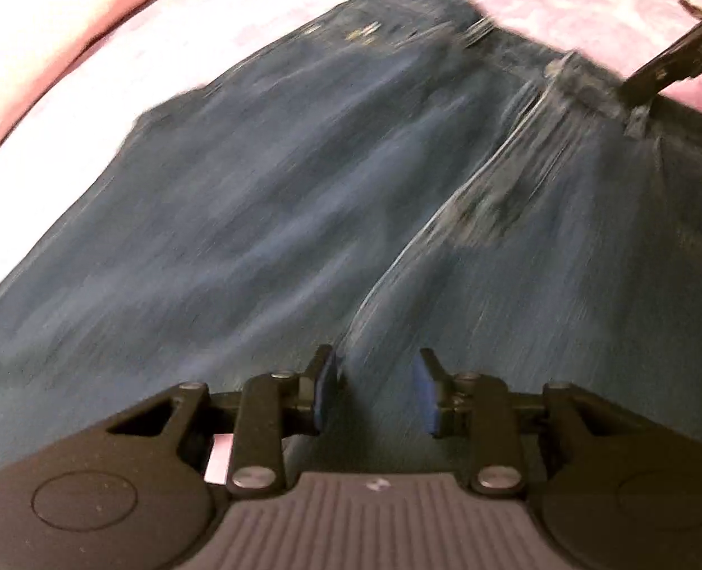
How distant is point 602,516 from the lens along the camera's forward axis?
4.7 cm

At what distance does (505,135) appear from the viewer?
0.22 meters

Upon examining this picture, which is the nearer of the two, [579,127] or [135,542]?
[135,542]

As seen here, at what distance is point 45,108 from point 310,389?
57.2 cm

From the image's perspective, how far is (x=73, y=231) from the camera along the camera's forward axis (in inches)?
10.16

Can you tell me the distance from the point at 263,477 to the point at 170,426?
0.03 meters

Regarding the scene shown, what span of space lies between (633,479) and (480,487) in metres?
0.03

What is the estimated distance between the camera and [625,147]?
20.2cm

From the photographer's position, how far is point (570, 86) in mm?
225

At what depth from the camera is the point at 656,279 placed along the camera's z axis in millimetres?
163

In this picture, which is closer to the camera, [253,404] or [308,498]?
[308,498]

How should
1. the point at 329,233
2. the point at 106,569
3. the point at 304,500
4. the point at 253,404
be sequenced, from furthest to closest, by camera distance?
1. the point at 329,233
2. the point at 253,404
3. the point at 304,500
4. the point at 106,569

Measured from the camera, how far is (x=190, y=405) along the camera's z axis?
8.9 cm

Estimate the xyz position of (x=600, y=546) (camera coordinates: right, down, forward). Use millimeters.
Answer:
(33, 37, 42)

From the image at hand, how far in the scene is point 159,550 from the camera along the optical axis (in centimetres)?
4.5

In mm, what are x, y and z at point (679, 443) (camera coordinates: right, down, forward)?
(62, 32, 58)

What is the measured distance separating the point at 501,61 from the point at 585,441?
264mm
